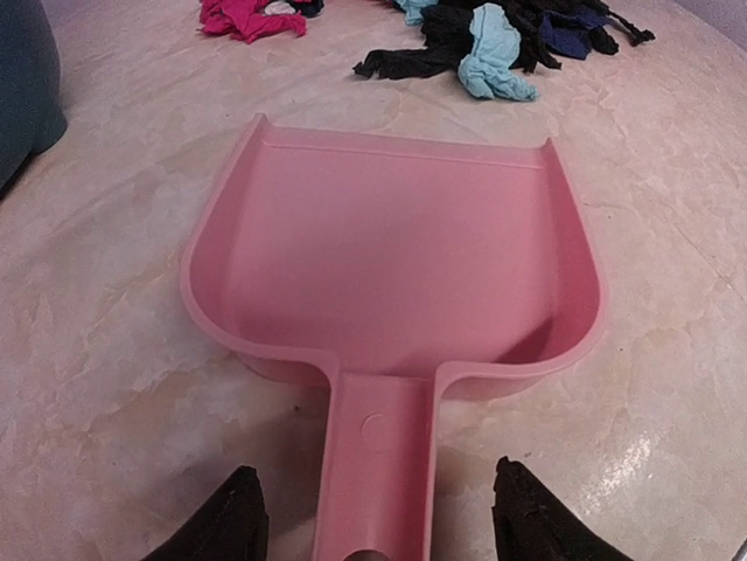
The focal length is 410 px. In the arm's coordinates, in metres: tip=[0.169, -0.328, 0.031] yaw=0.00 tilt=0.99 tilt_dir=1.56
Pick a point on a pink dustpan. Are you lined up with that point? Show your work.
Pink dustpan: at (405, 268)
Spot straight below the gripper: (379, 485)
Error right in the image ≈ 0.012 m
Error up in the image ≈ 0.078 m
Image right, in the arm's axes = (cos(yaw), sin(yaw)) = (cos(0.00), sin(0.00)) = (1.000, 0.000)
Image up, in the arm's axes = (-sin(yaw), cos(yaw)) = (0.000, 1.000)
Move = error right · image right + error up · image up = 0.012 · (1.000, 0.000) + 0.078 · (0.000, 1.000) = (0.012, 0.078) m
Target = tip + move = (0.169, -0.328) + (0.012, 0.078) = (0.181, -0.250) m
Distance to move = √(0.012² + 0.078²) = 0.079 m
Lined up (within 0.02 m)? 0.079 ≥ 0.02, so no
